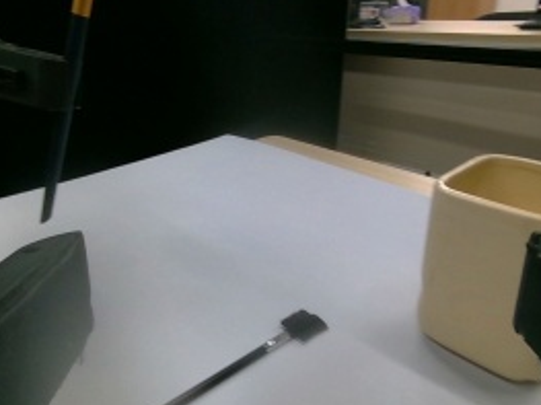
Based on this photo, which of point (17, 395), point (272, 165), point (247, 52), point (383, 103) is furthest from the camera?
point (383, 103)

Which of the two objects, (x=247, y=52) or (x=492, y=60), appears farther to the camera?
(x=247, y=52)

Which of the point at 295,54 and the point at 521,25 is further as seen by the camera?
the point at 521,25

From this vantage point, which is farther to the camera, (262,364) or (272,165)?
(272,165)

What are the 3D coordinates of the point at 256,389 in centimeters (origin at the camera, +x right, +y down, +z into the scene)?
(-0.9, 11.3, 26.5)

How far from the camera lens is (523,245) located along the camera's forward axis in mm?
226

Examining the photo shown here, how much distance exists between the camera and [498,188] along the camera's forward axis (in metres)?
0.300

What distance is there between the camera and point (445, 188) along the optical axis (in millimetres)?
253

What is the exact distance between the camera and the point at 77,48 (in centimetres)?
20.1

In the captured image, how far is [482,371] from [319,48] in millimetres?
1279

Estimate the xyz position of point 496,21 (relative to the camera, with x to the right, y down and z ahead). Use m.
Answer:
(0.908, -0.726, 1.823)

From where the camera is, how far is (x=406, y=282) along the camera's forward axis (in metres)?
0.357

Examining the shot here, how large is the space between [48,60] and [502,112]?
4.997 ft

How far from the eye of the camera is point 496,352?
256mm

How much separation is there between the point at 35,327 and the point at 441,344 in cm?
28.0

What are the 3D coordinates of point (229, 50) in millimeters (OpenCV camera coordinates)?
(-120, -443, 1312)

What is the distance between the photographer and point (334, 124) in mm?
1529

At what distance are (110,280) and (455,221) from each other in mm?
276

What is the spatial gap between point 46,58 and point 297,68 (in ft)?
4.175

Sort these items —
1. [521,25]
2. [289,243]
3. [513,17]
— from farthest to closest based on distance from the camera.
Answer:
[513,17], [521,25], [289,243]

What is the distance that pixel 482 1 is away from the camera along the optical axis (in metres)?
3.916

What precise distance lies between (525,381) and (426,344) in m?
0.059

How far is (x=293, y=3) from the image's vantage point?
4.692 ft
